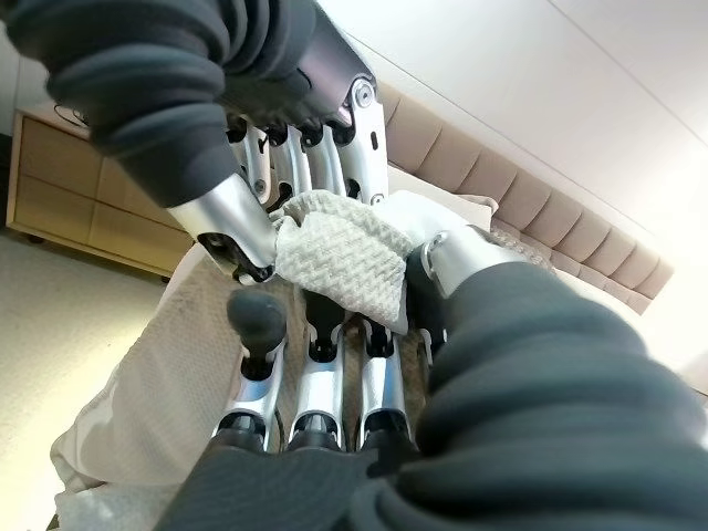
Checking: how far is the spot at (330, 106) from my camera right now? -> approximately 0.10 meters
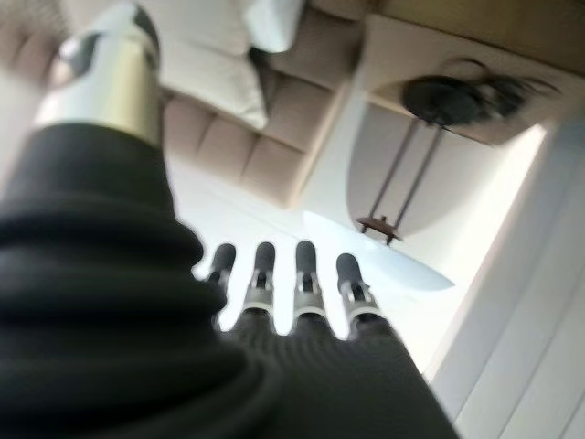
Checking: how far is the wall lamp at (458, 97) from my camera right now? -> approximately 0.64 meters
